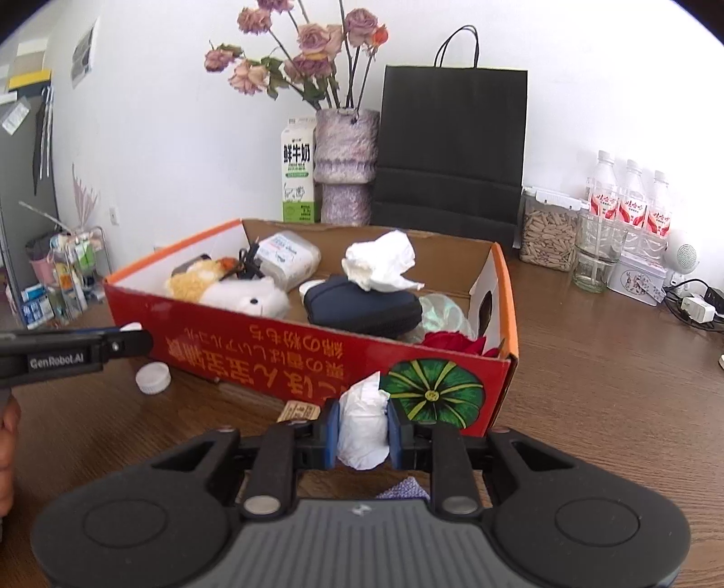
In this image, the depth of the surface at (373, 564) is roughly 4.2 cm.
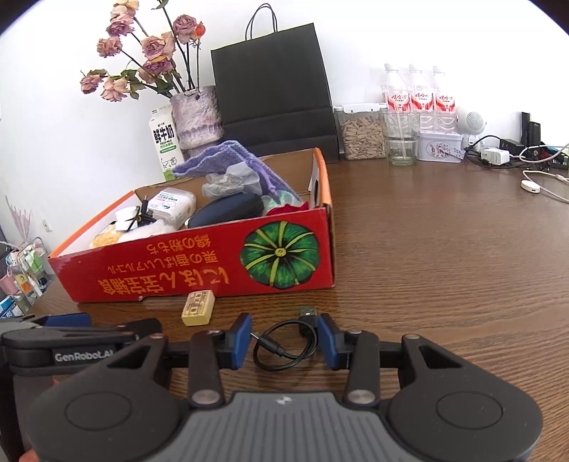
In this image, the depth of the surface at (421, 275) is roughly 20.5 cm.
